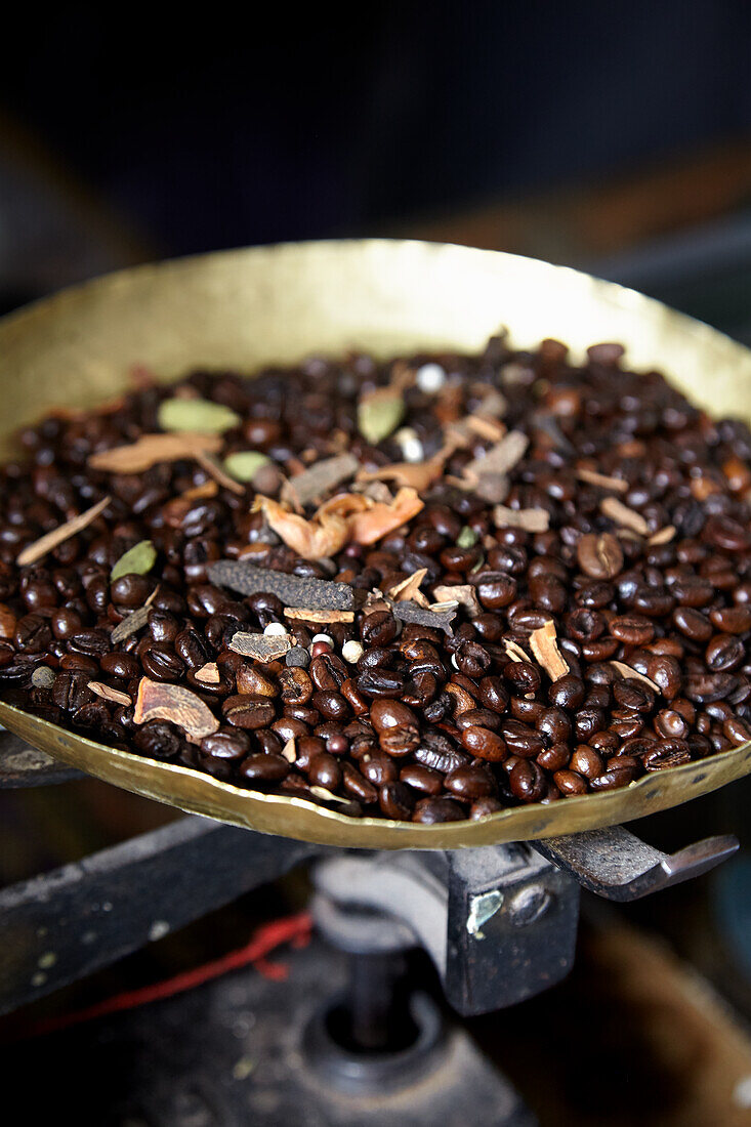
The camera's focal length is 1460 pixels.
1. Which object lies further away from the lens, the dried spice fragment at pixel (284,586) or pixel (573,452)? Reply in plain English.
Between the dried spice fragment at pixel (284,586) and pixel (573,452), the one lying at greater depth is pixel (573,452).
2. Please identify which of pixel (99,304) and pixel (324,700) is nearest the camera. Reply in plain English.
Between pixel (99,304) and pixel (324,700), the one closer to the camera is pixel (324,700).
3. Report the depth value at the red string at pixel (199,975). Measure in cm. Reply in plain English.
The z-distance from the camera to the red string at pixel (199,975) is 39.3 cm.
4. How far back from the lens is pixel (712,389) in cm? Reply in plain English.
The z-distance from the camera to pixel (712,389) is 36.8 cm.
